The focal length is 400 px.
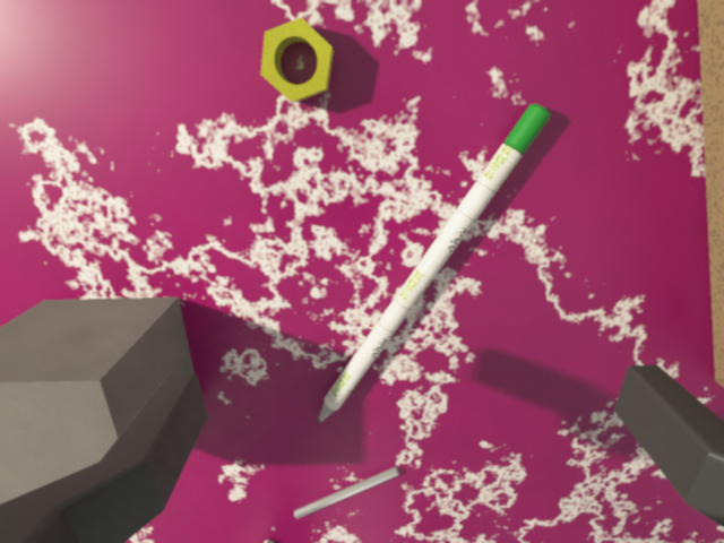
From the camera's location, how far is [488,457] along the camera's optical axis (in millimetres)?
189

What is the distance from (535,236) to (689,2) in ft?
0.266

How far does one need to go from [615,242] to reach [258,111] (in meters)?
0.136

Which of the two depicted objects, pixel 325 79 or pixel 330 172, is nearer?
pixel 325 79

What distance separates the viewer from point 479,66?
5.01 inches

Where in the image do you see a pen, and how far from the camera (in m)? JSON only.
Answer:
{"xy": [438, 252], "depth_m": 0.143}

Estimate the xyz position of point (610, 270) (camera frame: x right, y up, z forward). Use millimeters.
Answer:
(95, 0, 154)

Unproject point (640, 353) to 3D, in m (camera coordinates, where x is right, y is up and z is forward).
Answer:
(0.116, -0.034, 0.169)

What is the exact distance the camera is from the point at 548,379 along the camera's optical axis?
0.173 metres

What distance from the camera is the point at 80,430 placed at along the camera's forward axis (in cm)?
11.5

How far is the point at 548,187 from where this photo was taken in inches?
5.59

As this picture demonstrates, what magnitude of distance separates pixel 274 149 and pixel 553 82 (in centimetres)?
9.3

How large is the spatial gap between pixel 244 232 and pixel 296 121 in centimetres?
4.3

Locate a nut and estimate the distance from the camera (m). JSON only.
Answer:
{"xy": [275, 52], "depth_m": 0.117}

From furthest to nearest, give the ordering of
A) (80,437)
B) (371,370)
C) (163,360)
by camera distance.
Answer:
(371,370) → (163,360) → (80,437)

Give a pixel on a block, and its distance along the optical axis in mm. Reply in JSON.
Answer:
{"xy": [79, 381], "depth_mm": 108}

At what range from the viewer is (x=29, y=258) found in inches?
5.89

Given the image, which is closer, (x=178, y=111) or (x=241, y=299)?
(x=178, y=111)

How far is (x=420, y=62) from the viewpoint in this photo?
12.7 centimetres

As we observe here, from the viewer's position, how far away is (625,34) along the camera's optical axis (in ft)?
0.409
